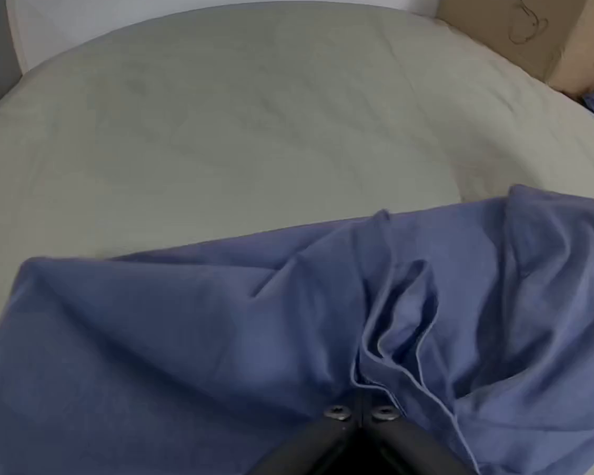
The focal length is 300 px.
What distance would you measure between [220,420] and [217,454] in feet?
0.051

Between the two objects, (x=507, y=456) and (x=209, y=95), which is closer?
(x=507, y=456)

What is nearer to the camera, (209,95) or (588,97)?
(209,95)

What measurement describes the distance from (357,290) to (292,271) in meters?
0.031

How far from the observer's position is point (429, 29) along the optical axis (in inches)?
23.16

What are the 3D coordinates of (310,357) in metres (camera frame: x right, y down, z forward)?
(0.004, 0.050, 0.119)

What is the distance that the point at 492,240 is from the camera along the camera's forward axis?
142 mm

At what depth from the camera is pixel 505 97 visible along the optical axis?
1.063ft

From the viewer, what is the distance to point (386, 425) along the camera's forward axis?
0.236 ft

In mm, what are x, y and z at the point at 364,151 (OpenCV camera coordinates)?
(49, -65, 214)

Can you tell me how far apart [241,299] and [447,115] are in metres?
0.267

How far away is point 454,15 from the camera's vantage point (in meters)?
0.719

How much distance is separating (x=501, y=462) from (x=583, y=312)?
0.083 metres

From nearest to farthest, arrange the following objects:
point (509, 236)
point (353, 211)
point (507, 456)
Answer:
point (507, 456) < point (509, 236) < point (353, 211)

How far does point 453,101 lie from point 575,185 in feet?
0.542

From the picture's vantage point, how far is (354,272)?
13.5 cm

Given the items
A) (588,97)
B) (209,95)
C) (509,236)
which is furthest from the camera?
(588,97)

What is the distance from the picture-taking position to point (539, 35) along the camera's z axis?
428 mm

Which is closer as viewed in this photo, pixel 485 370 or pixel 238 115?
pixel 485 370

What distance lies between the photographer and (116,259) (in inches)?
6.27

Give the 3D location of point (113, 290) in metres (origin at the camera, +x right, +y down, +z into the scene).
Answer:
(-0.092, 0.023, 0.131)

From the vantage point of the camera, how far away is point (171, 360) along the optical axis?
0.119m

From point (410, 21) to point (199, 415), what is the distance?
2.975 ft
